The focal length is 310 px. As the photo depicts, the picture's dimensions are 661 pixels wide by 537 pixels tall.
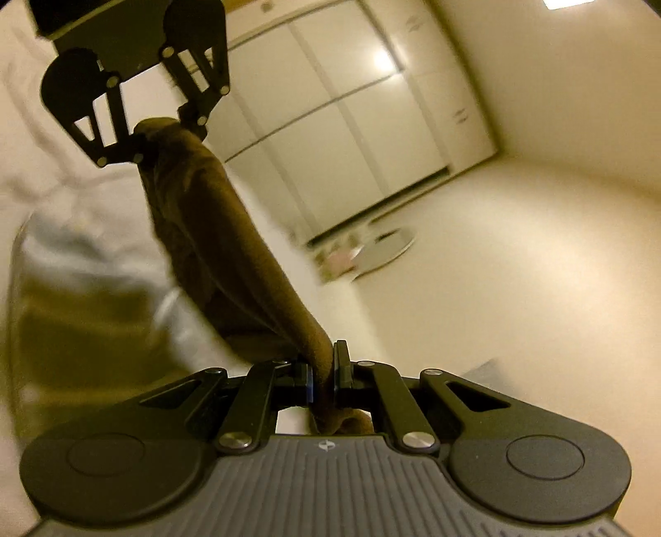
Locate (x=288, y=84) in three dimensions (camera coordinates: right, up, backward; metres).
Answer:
(-0.314, 1.411, -1.843)

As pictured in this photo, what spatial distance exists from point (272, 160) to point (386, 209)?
1.077 meters

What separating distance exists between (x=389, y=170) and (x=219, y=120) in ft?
4.583

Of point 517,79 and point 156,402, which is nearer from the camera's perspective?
point 156,402

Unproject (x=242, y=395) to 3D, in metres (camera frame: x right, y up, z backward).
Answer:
(-0.024, -0.030, -0.075)

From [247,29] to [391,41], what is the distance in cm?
114.9

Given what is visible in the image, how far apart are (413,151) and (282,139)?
109.6 centimetres

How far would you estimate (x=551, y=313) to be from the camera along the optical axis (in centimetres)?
98.5

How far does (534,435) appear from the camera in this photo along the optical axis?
0.051 metres

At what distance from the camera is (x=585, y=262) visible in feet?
3.472

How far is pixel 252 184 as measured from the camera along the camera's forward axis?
2.126 metres

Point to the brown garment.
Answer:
[215, 231]

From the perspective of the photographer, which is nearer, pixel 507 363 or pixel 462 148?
pixel 507 363

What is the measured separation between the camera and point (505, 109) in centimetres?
210.3

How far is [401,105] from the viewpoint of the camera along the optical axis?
215.3cm

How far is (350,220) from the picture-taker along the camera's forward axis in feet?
8.253

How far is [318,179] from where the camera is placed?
2247 mm

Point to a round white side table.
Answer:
(388, 247)
